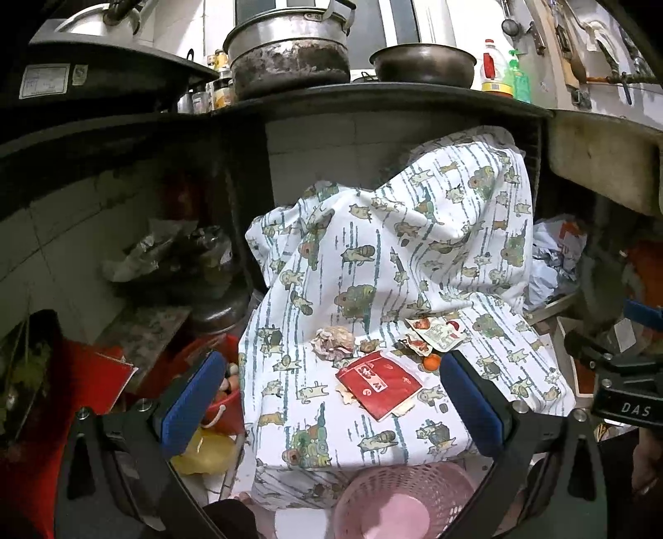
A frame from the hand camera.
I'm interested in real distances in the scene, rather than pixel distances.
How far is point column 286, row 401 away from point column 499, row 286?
20.6 in

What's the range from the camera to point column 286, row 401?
14.3 in

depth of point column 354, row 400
13.9 in

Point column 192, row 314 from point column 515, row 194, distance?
33.2 in

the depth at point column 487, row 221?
18.1 in

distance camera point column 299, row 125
28.0 in

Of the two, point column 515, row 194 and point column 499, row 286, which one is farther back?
Point column 499, row 286

